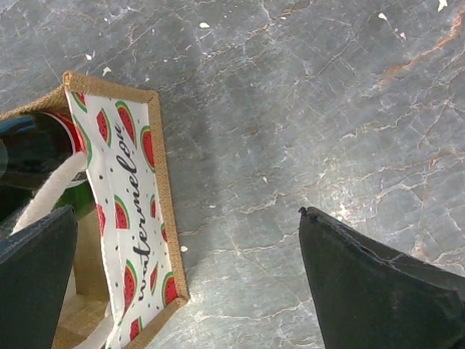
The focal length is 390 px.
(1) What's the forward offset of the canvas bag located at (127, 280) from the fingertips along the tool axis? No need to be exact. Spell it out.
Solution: four centimetres
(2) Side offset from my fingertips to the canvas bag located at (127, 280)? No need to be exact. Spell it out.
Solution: left by five centimetres
